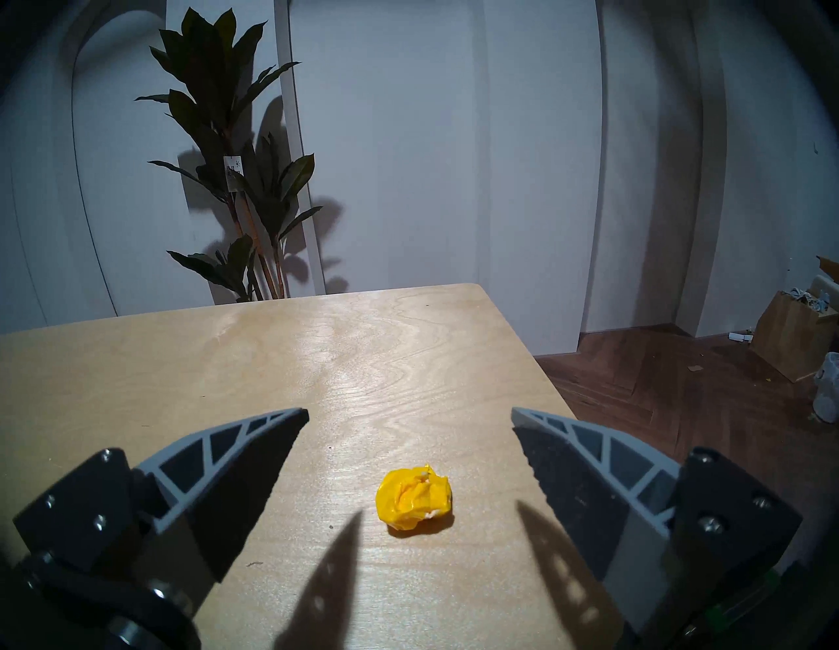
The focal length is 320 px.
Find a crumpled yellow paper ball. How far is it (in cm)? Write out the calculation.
Position in the image: (414, 499)
Opposite edges: (375, 505), (451, 491)
Apparent span = √((451 − 375)² + (505 − 491)²) = 77 px
True span ≈ 3.6 cm
Distance from the camera = focal length × true span / apparent span = 320 × 3.6 / 77 = 15.0 cm
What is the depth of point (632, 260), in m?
1.645
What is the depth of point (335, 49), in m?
1.194
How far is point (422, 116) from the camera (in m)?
1.328
